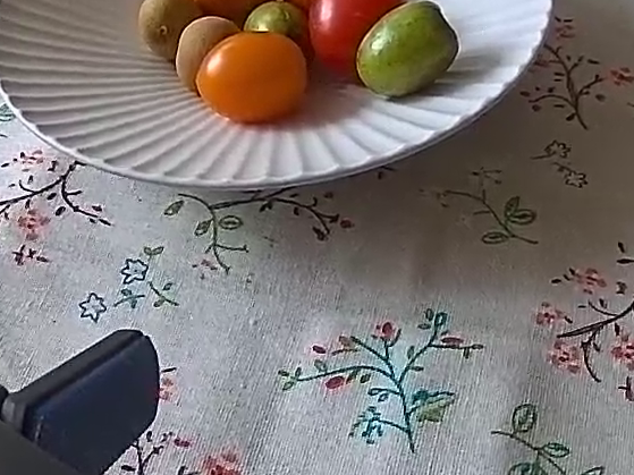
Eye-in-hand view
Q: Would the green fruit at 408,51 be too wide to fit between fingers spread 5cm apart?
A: no
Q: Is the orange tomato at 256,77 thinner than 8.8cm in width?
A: yes
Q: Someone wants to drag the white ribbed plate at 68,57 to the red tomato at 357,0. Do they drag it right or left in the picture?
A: right
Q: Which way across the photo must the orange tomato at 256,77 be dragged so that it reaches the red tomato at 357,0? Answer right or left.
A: right
